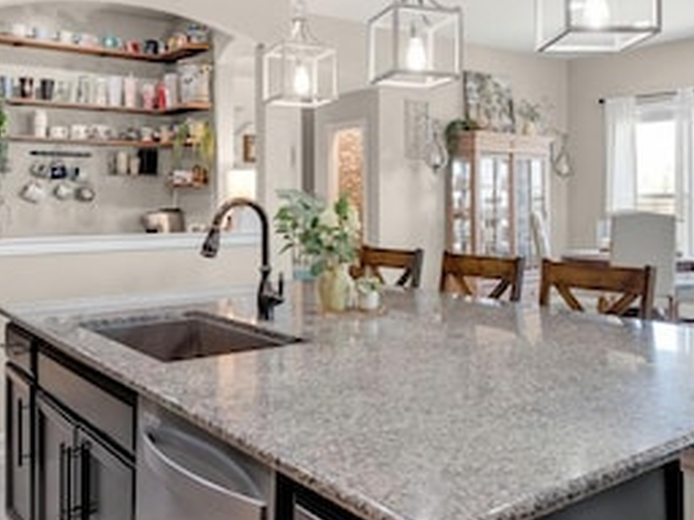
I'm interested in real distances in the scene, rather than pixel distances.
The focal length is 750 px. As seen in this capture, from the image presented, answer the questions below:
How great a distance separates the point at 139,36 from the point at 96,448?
4.16 meters

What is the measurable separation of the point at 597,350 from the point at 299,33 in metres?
1.96

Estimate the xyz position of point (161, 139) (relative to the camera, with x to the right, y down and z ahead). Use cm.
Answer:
(-131, -87, 535)

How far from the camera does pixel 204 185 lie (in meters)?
5.16

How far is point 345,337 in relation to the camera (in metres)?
2.10

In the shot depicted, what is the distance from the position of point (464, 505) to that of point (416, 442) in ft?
0.83

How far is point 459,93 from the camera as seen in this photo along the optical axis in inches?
296

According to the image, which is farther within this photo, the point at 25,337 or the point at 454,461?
the point at 25,337

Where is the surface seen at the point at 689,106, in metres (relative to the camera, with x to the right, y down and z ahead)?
(3.46, -1.55, 7.28)

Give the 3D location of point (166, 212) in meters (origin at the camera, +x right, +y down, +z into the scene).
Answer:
(-1.29, -0.36, 5.48)

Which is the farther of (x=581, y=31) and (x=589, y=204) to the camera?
(x=589, y=204)

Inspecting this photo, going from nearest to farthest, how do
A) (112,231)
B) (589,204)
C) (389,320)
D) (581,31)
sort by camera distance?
(581,31) → (389,320) → (112,231) → (589,204)

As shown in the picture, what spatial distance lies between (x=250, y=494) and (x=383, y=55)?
6556 mm

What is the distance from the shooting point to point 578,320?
230cm

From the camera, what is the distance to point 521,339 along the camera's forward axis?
2034mm

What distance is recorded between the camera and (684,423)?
1278 millimetres

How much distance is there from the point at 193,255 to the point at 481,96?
424 cm

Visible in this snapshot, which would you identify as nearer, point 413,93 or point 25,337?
point 25,337

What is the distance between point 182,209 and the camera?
18.1 ft

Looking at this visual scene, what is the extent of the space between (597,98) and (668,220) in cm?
331

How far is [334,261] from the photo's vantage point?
246 cm

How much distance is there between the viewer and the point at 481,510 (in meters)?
0.95

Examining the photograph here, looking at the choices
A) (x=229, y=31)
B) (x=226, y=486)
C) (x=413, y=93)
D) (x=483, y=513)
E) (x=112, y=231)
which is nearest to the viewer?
(x=483, y=513)
